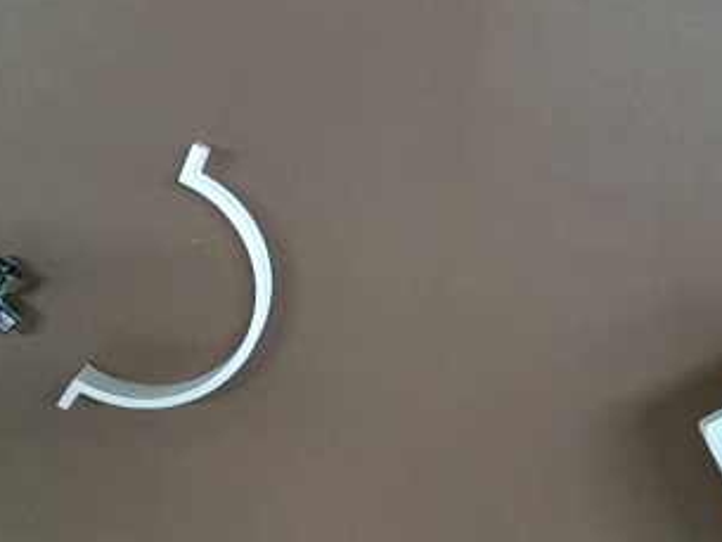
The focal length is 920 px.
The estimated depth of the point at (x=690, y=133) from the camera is 58 cm.
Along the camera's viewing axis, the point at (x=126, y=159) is 60 cm out.
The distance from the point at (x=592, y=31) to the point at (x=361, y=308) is 23 cm.
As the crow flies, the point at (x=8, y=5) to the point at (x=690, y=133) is 44 cm.
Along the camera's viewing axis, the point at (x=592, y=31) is 57 cm out.
